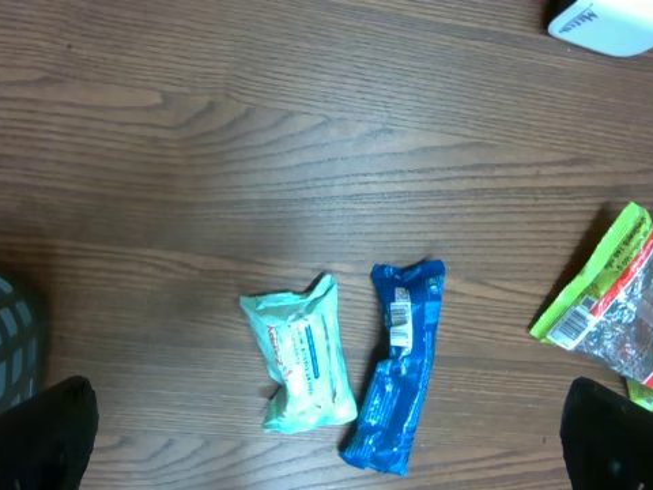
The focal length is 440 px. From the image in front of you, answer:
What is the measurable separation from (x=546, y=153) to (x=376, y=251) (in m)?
0.175

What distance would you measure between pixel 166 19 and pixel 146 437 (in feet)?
1.110

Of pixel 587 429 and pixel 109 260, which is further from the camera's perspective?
pixel 109 260

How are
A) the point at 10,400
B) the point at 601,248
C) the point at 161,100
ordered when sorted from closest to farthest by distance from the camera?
the point at 10,400 < the point at 161,100 < the point at 601,248

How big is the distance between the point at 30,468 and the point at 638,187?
0.485 m

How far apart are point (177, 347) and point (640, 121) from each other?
0.456 meters

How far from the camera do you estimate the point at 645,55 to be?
1.290ft

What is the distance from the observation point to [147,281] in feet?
1.165

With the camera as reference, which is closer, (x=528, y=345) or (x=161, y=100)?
(x=161, y=100)

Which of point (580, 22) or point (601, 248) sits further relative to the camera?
point (601, 248)

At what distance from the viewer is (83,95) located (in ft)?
1.087

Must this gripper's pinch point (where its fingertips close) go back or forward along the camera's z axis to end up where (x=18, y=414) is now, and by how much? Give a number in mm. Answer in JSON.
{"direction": "back", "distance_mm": 19}

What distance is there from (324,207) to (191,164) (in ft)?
0.368

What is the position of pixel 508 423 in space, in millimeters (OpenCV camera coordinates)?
(174, 171, 421)

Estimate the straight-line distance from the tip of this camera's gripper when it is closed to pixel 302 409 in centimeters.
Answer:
27.3

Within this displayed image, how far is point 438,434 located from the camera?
0.411 m

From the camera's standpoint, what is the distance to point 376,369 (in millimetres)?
370

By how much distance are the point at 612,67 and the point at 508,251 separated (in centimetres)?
18.6

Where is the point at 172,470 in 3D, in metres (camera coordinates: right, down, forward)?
(-0.134, 0.195, 0.378)

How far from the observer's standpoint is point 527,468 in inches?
16.95

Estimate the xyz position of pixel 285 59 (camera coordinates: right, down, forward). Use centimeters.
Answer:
(-3.3, -14.7, 34.9)

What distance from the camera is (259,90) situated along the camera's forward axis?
34.9 cm

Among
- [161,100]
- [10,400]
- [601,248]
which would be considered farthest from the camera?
[601,248]

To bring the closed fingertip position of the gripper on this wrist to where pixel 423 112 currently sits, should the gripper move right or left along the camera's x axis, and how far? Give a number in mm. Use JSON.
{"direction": "right", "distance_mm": 83}

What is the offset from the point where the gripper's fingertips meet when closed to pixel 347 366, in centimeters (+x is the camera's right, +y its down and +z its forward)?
(2.0, 7.3, 29.5)

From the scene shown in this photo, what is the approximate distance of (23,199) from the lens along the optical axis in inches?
13.14

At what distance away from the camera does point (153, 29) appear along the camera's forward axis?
13.10 inches
